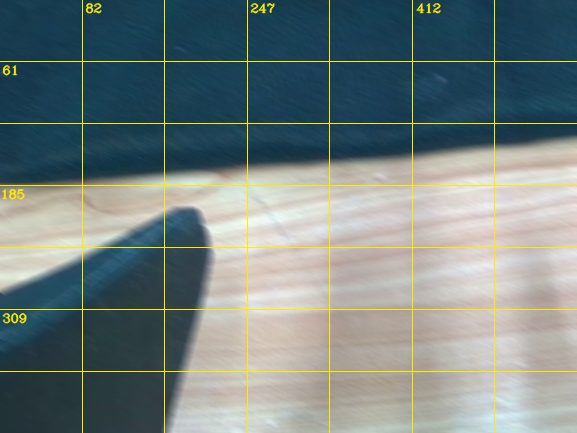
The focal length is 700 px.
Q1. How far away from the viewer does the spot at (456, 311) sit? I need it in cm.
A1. 20.7

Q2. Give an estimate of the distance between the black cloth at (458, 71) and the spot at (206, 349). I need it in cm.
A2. 11.6

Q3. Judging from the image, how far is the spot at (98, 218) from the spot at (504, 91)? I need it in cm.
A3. 13.7

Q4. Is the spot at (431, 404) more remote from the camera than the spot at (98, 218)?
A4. no

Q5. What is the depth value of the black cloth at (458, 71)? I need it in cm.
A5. 21.9

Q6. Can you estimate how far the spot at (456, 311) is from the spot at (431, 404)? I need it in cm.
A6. 2.8

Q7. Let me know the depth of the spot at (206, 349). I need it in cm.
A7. 21.7

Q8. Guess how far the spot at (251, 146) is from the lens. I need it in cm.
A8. 22.6

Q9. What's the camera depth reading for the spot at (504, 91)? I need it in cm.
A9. 21.4

